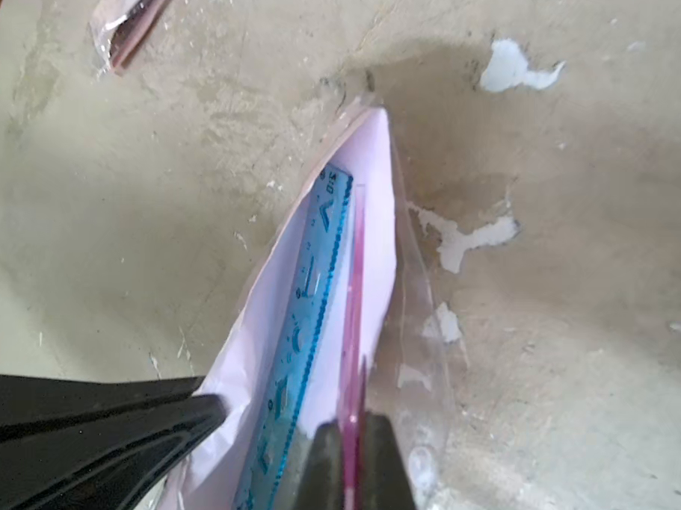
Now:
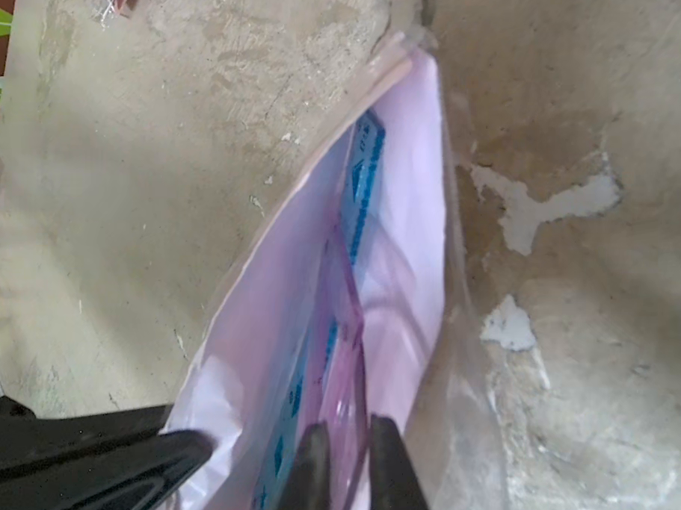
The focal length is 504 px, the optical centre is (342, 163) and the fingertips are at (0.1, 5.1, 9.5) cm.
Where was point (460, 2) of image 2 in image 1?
[412, 94]
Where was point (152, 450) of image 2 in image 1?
[186, 408]
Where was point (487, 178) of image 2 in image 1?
[430, 218]
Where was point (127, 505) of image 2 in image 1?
[157, 457]
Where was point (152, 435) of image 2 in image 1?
[187, 397]
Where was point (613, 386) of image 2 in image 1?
[512, 361]
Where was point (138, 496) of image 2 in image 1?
[168, 449]
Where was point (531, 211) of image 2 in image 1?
[459, 241]
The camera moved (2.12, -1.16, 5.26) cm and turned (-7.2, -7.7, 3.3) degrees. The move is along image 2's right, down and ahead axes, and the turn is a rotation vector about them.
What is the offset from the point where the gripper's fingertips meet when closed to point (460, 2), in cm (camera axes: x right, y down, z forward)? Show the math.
Match in image 1: (412, 94)
Lens distortion: small, but non-square pixels can throw off triangulation
Estimated depth ≈ 15.9 cm
Right of the camera ≈ 3.7 cm
Down from the camera ≈ -4.7 cm
Offset = (right, down, depth) − fingertips = (3.7, -4.7, 15.9) − (0.1, 5.1, 9.5) = (3.6, -9.8, 6.4) cm
If I closed now, would that point be between the fingertips? no
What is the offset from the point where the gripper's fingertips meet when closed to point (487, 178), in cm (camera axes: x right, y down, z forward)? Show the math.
Match in image 1: (430, 218)
Lens distortion: small, but non-square pixels can throw off triangulation
Estimated depth ≈ 14.8 cm
Right of the camera = (x − centre x) × depth / focal length = (487 − 342) × 14.8 / 504 = 4.3 cm
Down from the camera = (y − centre y) × depth / focal length = (178 − 163) × 14.8 / 504 = 0.4 cm
Offset = (right, down, depth) − fingertips = (4.3, 0.4, 14.8) − (0.1, 5.1, 9.5) = (4.2, -4.7, 5.3) cm
If I closed now, would that point be between the fingertips? no
